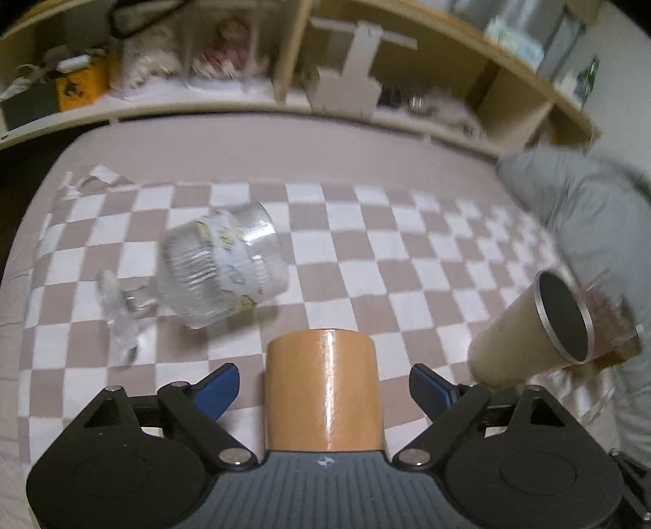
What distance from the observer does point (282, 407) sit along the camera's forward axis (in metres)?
0.154

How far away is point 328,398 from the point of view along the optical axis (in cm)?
15.0

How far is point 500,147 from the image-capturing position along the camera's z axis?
0.735 metres

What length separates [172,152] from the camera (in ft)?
1.198

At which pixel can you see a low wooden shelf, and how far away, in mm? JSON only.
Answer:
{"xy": [285, 101], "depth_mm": 503}

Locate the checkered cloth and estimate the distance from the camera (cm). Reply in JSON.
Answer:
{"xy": [365, 252], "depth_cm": 29.7}

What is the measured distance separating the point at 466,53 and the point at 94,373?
3.597 ft

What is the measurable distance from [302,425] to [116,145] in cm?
49.3

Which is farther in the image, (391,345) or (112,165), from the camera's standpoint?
(112,165)

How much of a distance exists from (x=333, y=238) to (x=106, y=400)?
25.1cm

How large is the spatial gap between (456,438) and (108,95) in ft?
2.551

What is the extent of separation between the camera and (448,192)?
50.4 cm

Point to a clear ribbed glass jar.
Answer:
[223, 265]

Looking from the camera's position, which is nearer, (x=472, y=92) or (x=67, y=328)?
(x=67, y=328)

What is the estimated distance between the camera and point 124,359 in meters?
0.184

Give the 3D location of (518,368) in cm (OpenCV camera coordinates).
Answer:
(16.0, 5.9, 21.0)

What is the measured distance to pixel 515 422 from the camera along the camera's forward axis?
0.067m

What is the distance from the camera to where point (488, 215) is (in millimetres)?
403

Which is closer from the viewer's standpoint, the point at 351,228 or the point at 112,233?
the point at 112,233

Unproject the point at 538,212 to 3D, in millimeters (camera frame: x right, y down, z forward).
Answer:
(527, -208, 594)

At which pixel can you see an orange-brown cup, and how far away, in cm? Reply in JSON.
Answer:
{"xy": [323, 391], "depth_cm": 15.2}
